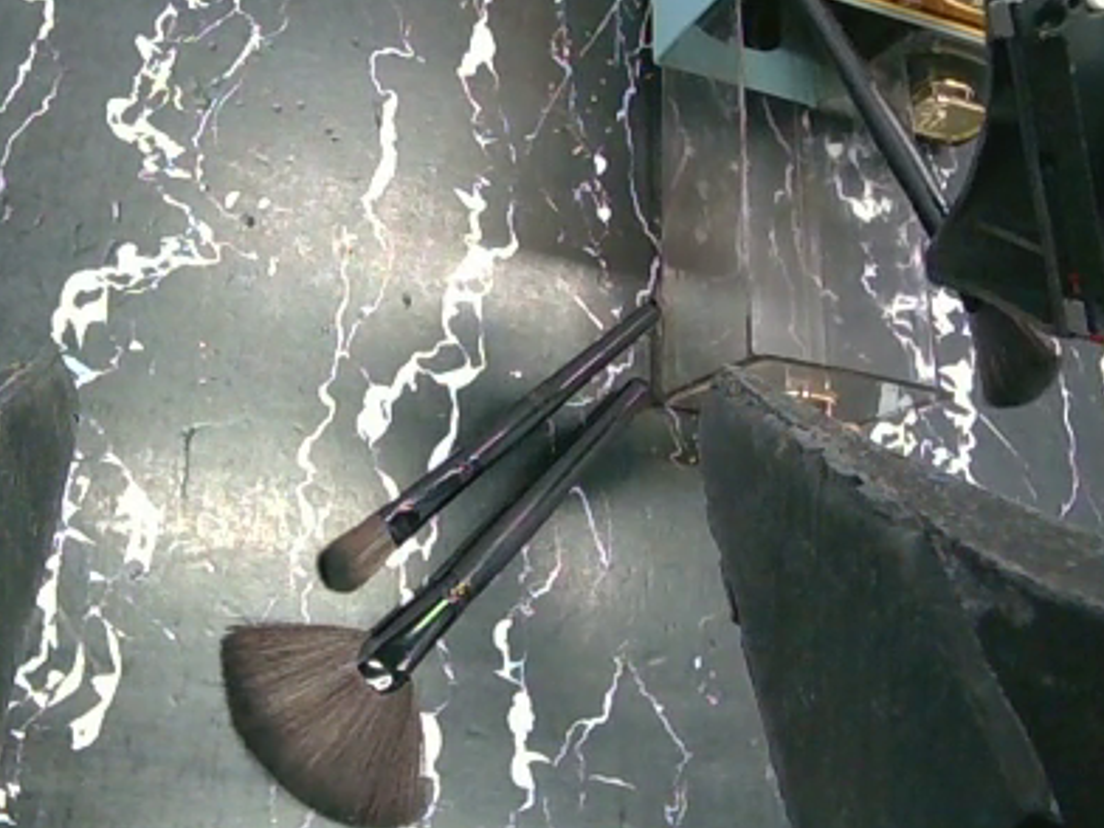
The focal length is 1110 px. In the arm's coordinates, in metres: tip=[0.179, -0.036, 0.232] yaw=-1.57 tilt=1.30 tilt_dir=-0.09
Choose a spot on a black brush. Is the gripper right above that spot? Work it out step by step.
Black brush: pixel (322, 708)
Spot straight below the gripper: (167, 585)
Error right in the picture ≈ 0.048 m
Error up in the picture ≈ -0.035 m
Picture right, in the arm's axes = (cos(yaw), sin(yaw)) = (cos(-1.57), sin(-1.57)) = (0.001, -1.000)
Picture up, in the arm's axes = (-sin(yaw), cos(yaw)) = (1.000, 0.001)
Move = error right * picture right + error up * picture up = 0.048 * (0.001, -1.000) + (-0.035) * (1.000, 0.001) = (-0.035, -0.048) m
Target = tip + move = (0.179, -0.036) + (-0.035, -0.048) = (0.144, -0.084) m
Distance to move = sqrt((-0.035)^2 + (-0.048)^2) = 0.059 m
Lined up (within 0.02 m)? 0.059 >= 0.02, so no
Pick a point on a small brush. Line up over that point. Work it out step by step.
Small brush: pixel (1018, 359)
Spot straight below the gripper: (167, 585)
Error right in the picture ≈ 0.247 m
Error up in the picture ≈ 0.067 m
Picture right, in the arm's axes = (cos(yaw), sin(yaw)) = (cos(-1.57), sin(-1.57)) = (0.001, -1.000)
Picture up, in the arm's axes = (-sin(yaw), cos(yaw)) = (1.000, 0.001)
Move = error right * picture right + error up * picture up = 0.247 * (0.001, -1.000) + 0.067 * (1.000, 0.001) = (0.067, -0.247) m
Target = tip + move = (0.179, -0.036) + (0.067, -0.247) = (0.246, -0.283) m
Distance to move = sqrt(0.067^2 + (-0.247)^2) = 0.256 m
Lined up already (within 0.02 m)? 0.256 >= 0.02, so no
